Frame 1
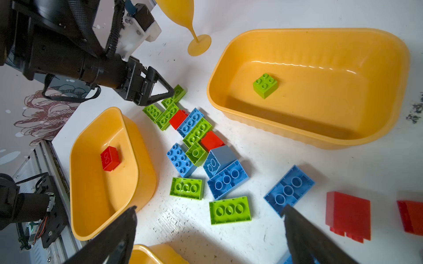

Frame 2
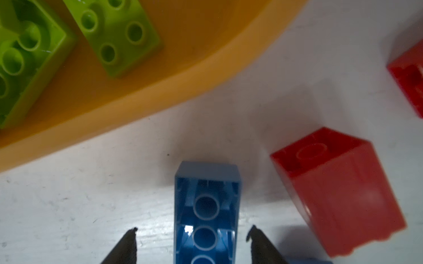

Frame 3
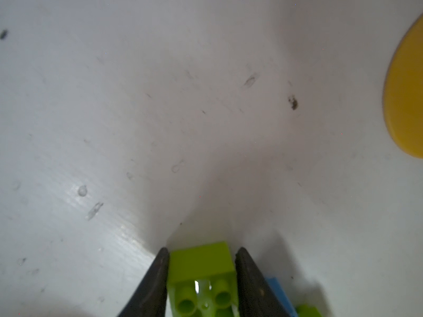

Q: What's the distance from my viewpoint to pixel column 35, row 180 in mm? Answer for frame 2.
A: about 117 millimeters
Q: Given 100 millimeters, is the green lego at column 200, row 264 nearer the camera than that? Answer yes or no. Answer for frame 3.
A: yes
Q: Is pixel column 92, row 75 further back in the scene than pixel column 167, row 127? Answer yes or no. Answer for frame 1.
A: no
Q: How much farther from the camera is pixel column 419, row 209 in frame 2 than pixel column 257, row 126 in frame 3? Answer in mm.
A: 27 millimeters
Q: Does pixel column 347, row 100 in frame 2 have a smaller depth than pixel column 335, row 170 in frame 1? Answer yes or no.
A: yes
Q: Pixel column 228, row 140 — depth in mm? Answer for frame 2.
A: about 110 millimeters
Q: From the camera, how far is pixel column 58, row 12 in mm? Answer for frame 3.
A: about 65 millimeters
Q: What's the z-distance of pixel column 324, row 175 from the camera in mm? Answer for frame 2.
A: about 81 millimeters
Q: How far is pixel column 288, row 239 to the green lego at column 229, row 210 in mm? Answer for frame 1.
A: about 159 millimeters
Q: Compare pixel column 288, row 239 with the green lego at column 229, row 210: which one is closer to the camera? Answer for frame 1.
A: pixel column 288, row 239
